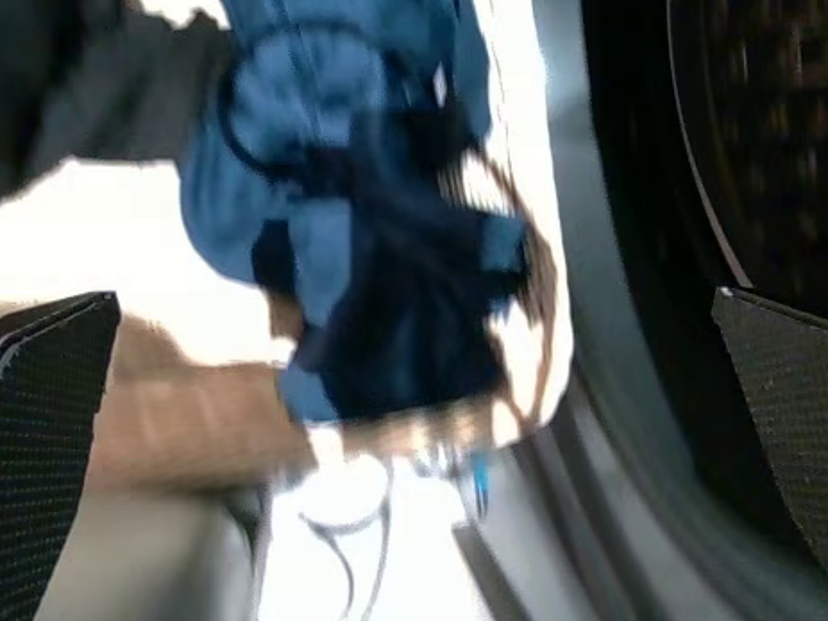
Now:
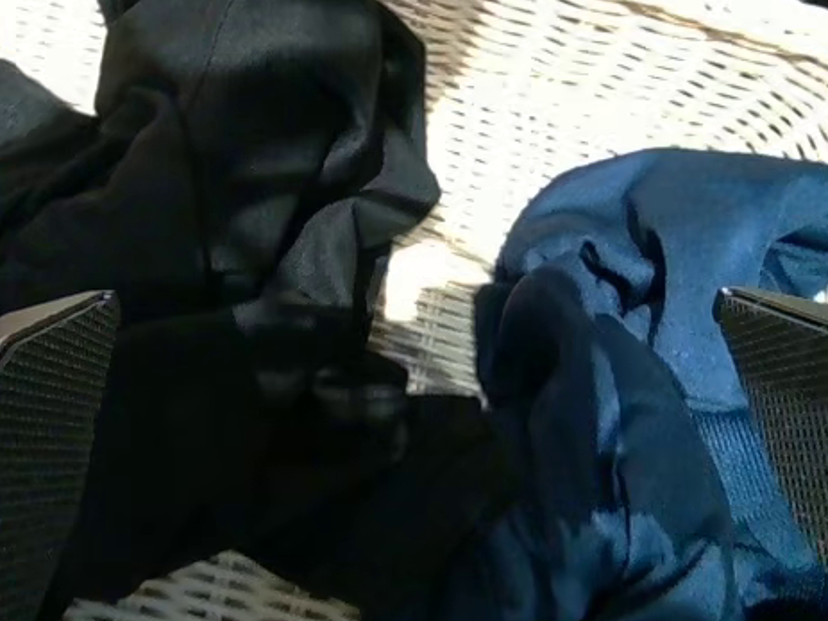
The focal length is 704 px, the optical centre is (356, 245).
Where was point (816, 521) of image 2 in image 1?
on the gripper
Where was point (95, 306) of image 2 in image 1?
on the gripper
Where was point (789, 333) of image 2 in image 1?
on the gripper
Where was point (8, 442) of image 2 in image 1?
on the gripper
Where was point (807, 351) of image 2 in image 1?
on the gripper
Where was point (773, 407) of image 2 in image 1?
on the gripper
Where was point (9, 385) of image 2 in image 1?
on the gripper
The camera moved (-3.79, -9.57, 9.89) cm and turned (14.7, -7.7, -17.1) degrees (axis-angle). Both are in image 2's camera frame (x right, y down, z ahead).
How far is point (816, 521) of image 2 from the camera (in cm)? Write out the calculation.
In image 1: it moves with the camera, so can't triangulate
Depth by eye ~ 8.4 cm
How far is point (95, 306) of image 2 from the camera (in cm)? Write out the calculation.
In image 1: it moves with the camera, so can't triangulate
Depth by eye ~ 9.9 cm
